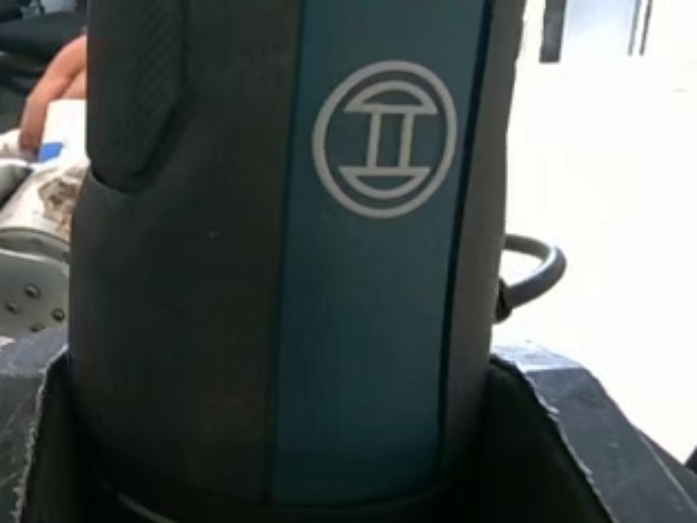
When the spot at pixel 212,228 and the spot at pixel 595,232 are compared by distance to the camera, the closer is the spot at pixel 212,228.
The camera sees the spot at pixel 317,265 at a depth of 66 millimeters.
Seen from the camera, the spot at pixel 297,285 lies at a depth of 66 millimeters.
The real-world distance between the spot at pixel 332,123 and the spot at pixel 459,56 is approximately 11 millimeters.
